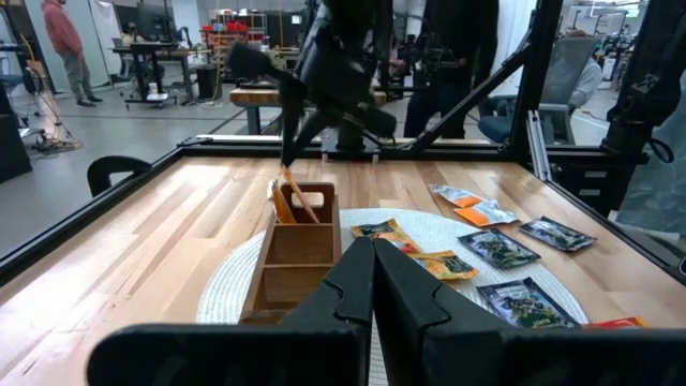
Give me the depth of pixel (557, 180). 28.5 inches
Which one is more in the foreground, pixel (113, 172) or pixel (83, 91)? pixel (113, 172)
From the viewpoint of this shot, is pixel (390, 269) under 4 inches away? yes
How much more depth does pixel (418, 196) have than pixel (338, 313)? 20.0 inches
